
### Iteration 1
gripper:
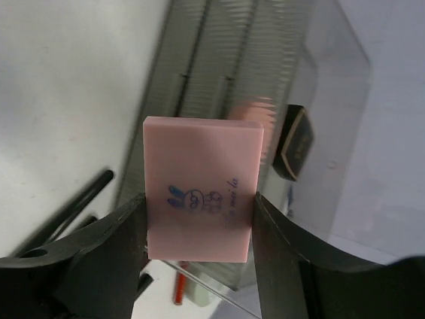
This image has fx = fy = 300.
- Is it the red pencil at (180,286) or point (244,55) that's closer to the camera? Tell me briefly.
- It's point (244,55).
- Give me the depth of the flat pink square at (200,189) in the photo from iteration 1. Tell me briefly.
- Its depth is about 13.6 centimeters.
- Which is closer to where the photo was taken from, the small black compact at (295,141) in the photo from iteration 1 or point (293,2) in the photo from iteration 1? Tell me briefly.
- It looks like point (293,2) in the photo from iteration 1 is nearer.

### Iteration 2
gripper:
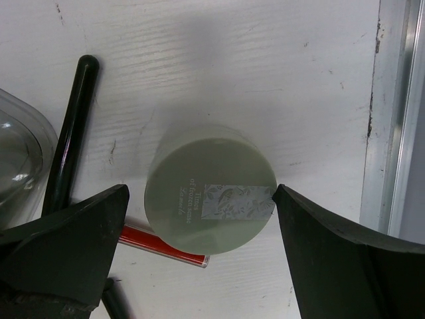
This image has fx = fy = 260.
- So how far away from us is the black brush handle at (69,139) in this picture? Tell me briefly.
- 15.1 centimeters from the camera.
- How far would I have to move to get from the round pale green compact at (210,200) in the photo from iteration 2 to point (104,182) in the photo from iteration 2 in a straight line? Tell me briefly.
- I get 7.6 centimeters.

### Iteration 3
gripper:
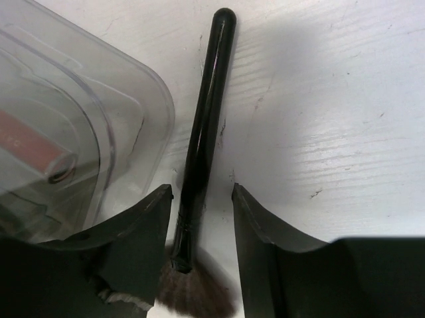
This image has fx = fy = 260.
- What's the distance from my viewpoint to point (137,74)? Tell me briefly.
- I'd say 13.9 centimeters.
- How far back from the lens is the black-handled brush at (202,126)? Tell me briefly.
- It's roughly 13.1 centimeters from the lens.
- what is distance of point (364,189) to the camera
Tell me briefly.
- I'd say 13.2 centimeters.
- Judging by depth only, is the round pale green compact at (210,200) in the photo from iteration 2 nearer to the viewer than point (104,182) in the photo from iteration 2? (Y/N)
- Y
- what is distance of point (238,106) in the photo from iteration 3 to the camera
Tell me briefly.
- Looks like 13.4 centimeters.
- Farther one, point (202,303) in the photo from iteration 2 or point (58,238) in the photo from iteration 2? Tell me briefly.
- Point (202,303) in the photo from iteration 2 is deeper.
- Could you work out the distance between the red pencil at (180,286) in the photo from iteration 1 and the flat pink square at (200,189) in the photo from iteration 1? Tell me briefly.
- Straight line: 32.3 centimeters.
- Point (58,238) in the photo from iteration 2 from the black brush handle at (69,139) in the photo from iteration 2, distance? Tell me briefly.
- 8.4 centimeters
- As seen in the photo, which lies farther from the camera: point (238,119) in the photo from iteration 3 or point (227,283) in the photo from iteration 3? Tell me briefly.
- The farther one is point (227,283) in the photo from iteration 3.
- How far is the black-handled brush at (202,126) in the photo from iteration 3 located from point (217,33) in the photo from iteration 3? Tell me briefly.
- About 4.3 centimeters apart.
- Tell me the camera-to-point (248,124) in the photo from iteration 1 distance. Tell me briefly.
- Depth: 13.1 centimeters.
